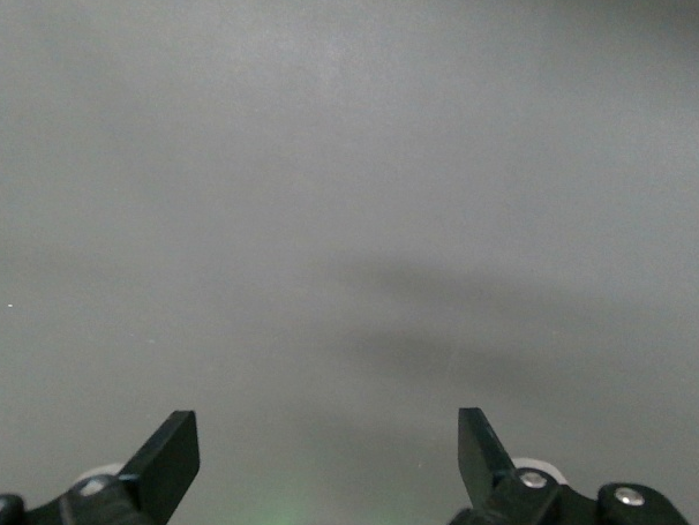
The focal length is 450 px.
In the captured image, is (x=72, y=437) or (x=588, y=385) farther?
(x=72, y=437)

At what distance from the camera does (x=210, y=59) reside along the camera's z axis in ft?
1.574

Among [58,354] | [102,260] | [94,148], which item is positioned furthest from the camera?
[58,354]

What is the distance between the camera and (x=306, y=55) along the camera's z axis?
471 mm

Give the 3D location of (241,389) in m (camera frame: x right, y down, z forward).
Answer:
(-0.140, 0.165, 0.581)

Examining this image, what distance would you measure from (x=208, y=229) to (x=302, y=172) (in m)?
0.132

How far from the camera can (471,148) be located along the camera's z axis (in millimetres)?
482

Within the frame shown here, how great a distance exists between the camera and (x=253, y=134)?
49.6 centimetres

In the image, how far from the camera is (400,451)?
1.926 ft

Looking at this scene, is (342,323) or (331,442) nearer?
(342,323)

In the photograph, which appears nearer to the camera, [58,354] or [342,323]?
[342,323]

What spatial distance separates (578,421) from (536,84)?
0.410 m

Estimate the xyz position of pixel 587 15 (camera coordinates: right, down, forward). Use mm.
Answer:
(237, -246, 441)

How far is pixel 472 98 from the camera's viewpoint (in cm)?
46.9

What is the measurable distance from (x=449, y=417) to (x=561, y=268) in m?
0.232

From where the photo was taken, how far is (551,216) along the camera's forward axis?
19.43 inches

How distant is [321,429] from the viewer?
1.927ft

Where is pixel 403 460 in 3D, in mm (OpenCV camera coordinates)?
(72, 265, 591)

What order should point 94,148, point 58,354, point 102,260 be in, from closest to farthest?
point 94,148 → point 102,260 → point 58,354

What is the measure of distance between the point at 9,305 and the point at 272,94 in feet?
1.423

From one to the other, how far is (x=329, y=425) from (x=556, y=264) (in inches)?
13.67

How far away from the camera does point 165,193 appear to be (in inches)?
20.53

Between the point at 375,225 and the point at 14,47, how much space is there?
43.7cm
